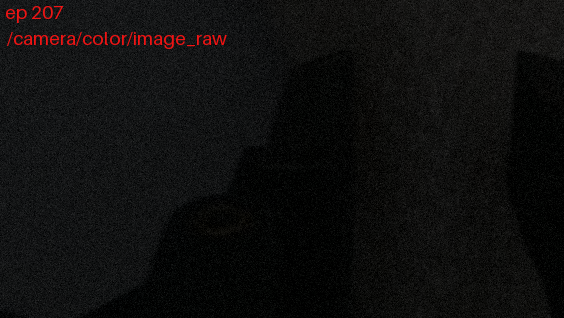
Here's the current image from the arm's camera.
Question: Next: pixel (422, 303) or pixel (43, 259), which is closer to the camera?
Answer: pixel (422, 303)

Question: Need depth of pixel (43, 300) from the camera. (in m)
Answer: 0.117 m

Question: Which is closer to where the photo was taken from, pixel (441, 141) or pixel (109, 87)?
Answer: pixel (441, 141)

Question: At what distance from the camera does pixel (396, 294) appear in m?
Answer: 0.096 m

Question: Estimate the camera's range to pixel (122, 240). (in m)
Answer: 0.119 m

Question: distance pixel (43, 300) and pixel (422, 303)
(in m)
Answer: 0.061 m

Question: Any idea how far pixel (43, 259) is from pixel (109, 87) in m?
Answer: 0.030 m

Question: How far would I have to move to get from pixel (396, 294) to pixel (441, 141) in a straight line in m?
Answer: 0.022 m

